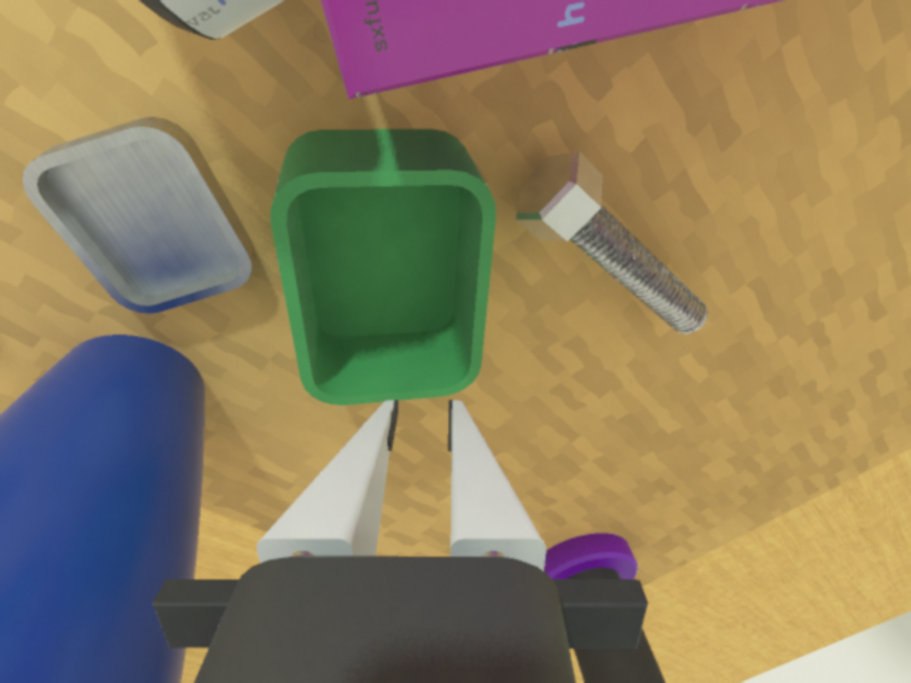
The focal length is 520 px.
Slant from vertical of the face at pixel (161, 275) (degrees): 90
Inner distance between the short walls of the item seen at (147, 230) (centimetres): 6.0
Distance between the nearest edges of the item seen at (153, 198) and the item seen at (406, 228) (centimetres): 1.7
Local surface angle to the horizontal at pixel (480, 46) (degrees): 0
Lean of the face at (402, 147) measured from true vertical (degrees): 0
